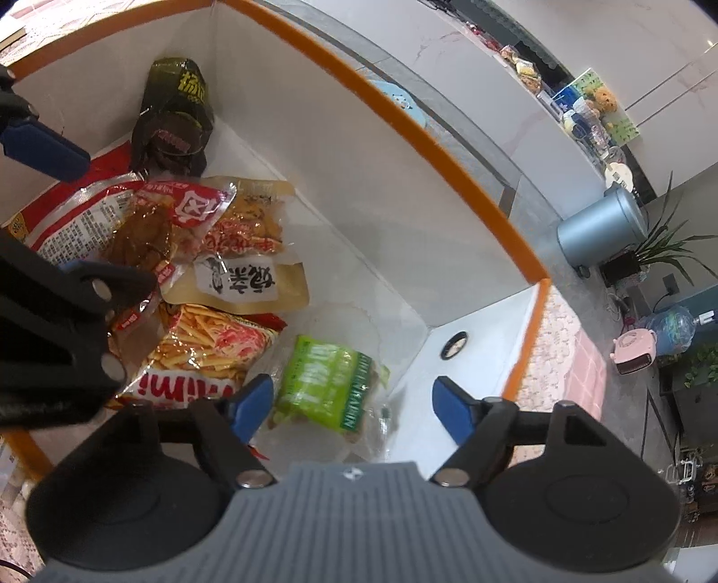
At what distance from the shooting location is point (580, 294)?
4.105ft

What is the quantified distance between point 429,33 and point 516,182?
75.2 cm

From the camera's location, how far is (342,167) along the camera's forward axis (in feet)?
0.675

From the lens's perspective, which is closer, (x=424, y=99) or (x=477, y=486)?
(x=477, y=486)

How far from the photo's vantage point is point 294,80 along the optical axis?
0.174 metres

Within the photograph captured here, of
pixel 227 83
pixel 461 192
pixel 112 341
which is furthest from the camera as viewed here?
pixel 227 83

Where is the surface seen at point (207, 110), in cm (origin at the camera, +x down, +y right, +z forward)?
(-14.7, -11.2, 21.1)

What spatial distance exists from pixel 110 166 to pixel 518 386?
11.07 inches

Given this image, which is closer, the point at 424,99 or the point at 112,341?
the point at 112,341

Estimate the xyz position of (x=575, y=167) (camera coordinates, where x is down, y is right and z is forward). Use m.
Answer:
(-0.587, 0.964, 1.148)

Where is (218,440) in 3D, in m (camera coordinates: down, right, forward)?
(0.032, -0.031, 0.068)

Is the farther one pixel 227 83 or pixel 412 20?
pixel 412 20

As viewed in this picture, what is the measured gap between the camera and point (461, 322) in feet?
0.753

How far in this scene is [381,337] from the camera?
247 mm

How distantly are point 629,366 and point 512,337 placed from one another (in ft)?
5.222

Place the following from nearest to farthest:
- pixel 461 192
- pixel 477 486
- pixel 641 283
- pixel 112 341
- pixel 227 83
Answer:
pixel 477 486, pixel 112 341, pixel 461 192, pixel 227 83, pixel 641 283

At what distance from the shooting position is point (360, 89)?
0.528 ft

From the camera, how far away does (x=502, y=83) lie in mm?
1068

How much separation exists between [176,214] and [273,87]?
108 mm

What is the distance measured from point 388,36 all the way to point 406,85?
0.293 m

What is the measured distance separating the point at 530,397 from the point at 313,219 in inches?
10.88

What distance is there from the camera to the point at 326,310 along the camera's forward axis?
235mm

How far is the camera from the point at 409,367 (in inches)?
9.78
